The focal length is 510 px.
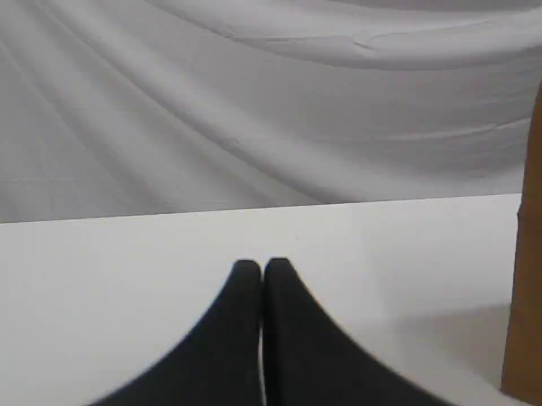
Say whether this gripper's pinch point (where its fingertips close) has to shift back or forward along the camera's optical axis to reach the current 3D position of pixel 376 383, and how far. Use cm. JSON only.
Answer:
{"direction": "back", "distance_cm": 5.5}

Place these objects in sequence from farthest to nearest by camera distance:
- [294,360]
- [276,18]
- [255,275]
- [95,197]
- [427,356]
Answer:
[95,197] → [276,18] → [427,356] → [255,275] → [294,360]

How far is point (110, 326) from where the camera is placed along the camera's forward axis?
495 millimetres

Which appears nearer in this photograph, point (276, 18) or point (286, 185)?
point (276, 18)

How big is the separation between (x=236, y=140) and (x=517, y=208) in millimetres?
715

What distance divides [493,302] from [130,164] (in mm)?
966

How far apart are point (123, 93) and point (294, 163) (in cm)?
44.8

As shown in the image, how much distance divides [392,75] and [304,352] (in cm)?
115.5

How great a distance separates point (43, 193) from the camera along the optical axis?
50.49 inches

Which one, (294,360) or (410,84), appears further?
(410,84)

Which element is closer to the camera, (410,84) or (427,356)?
(427,356)

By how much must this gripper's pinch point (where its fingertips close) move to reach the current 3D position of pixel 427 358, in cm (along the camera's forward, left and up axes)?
(30.7, -12.9, -10.4)

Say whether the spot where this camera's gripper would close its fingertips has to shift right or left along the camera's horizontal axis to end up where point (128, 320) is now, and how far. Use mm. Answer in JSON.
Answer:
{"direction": "left", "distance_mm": 138}

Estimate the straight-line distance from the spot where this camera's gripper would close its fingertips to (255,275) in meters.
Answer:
0.02

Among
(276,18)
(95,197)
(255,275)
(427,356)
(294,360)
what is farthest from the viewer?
(95,197)

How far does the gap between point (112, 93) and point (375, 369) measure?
3.929 feet

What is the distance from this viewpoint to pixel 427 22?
1.10m

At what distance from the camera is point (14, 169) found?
1249 mm

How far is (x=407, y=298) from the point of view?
0.51m

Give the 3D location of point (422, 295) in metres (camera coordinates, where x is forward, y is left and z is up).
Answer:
(0.510, -0.147, -0.090)

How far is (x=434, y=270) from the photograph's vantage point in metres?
0.55

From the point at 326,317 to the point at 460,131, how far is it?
49.76 inches

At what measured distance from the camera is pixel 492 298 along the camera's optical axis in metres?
0.50

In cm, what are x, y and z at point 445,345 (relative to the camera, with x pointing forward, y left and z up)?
(44.3, -14.6, -12.0)

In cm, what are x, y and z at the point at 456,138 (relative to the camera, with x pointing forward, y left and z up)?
(126.5, -45.6, 16.0)

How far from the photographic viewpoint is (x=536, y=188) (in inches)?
12.76

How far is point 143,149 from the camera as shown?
4.076 ft
